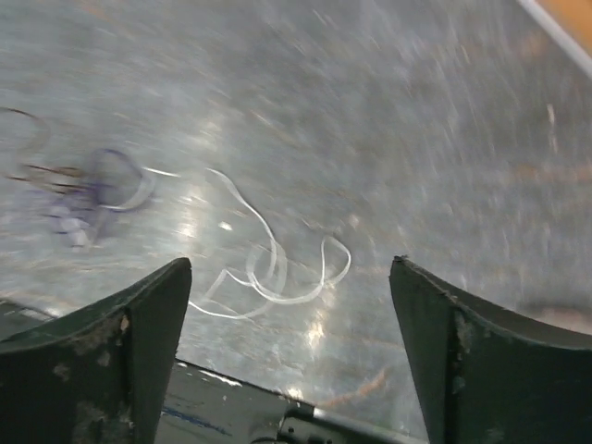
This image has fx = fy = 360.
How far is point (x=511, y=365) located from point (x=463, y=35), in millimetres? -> about 292 millimetres
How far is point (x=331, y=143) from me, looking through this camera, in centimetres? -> about 31.0 centimetres
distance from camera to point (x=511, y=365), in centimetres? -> about 6.9 centimetres
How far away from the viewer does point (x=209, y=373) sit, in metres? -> about 0.367 metres
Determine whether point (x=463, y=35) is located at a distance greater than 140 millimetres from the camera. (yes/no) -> yes
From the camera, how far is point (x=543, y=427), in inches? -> about 2.5 inches
